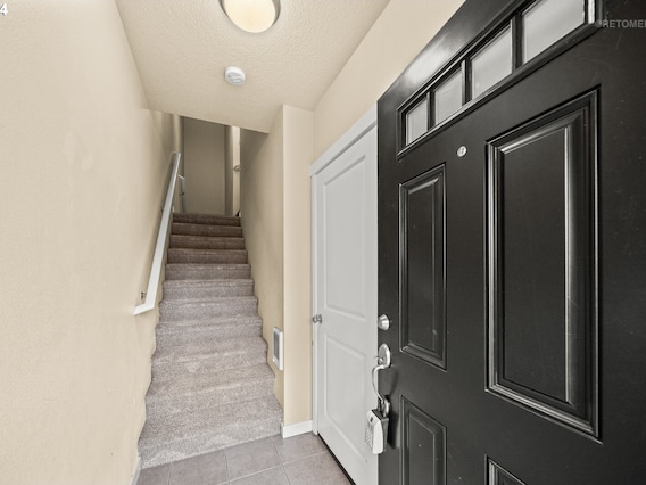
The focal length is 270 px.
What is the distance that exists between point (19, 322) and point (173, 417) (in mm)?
1646

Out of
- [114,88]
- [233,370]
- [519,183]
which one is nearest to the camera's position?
[519,183]

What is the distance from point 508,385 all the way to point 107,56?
72.2 inches

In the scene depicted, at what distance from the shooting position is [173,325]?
7.84 ft

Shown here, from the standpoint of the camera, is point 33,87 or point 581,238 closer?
point 581,238

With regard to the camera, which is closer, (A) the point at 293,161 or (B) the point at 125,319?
(B) the point at 125,319

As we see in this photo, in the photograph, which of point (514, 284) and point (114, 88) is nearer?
point (514, 284)

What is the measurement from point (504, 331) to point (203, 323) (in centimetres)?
246

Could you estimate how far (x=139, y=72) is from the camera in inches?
66.2

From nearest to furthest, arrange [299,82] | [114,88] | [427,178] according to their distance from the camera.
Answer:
[427,178] < [114,88] < [299,82]

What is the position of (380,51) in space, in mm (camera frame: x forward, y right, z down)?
(1313, 275, -916)

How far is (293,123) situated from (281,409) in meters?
2.17

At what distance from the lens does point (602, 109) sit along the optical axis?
47 centimetres

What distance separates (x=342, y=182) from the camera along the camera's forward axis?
1671mm

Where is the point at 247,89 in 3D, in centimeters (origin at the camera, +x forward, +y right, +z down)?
(185, -52, -104)

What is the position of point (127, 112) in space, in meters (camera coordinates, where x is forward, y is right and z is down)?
(1.48, -1.07, -0.71)

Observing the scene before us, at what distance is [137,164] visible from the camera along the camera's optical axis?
5.52ft

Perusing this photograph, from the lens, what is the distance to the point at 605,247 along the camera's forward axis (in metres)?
0.47

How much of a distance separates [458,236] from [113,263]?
142cm

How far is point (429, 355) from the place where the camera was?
0.85 meters

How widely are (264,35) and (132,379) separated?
6.55 feet

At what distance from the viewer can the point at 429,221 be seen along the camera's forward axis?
0.86 m

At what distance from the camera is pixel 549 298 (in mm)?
550
